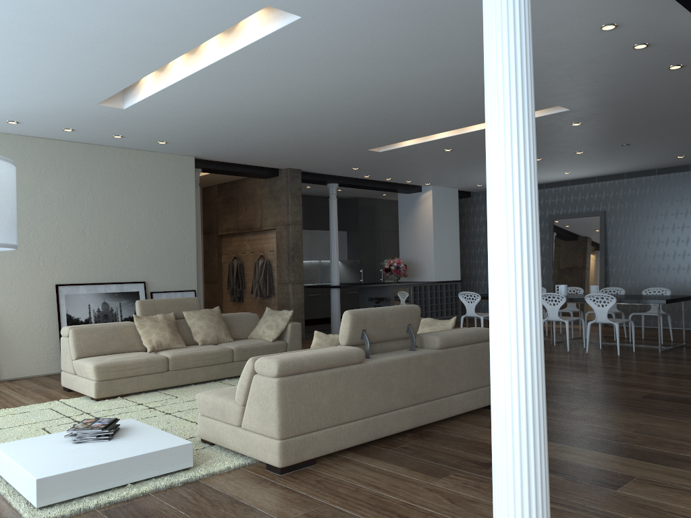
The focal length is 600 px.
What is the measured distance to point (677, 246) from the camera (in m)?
11.0

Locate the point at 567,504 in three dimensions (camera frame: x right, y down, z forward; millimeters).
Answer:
(1145, 1264, 3083)

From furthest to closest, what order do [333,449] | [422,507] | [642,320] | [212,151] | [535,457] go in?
1. [642,320]
2. [212,151]
3. [333,449]
4. [422,507]
5. [535,457]

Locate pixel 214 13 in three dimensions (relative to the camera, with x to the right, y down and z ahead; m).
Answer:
(-0.88, -1.67, 4.06)

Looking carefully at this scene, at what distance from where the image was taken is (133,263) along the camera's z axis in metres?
8.32

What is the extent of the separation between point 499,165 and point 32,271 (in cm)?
703

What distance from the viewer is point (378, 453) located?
400 cm

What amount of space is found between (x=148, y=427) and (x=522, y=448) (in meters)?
2.94

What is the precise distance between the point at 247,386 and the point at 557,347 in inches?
249

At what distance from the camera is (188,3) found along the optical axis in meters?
3.90

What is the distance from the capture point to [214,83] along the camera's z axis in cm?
558

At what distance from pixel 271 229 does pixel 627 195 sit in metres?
6.92

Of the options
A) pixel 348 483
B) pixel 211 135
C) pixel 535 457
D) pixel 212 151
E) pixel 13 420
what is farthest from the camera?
pixel 212 151

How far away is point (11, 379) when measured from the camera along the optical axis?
23.8ft

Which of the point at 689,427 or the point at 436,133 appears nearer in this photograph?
the point at 689,427

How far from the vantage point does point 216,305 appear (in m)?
12.0

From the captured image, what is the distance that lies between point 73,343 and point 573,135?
22.1 ft

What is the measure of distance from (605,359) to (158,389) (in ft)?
18.0

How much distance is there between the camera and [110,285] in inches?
318

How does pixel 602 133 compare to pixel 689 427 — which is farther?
pixel 602 133

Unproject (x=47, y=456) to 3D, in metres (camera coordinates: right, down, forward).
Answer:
(-1.74, 1.16, 3.49)

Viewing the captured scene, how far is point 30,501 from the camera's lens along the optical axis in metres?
3.18

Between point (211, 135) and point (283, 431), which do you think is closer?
point (283, 431)
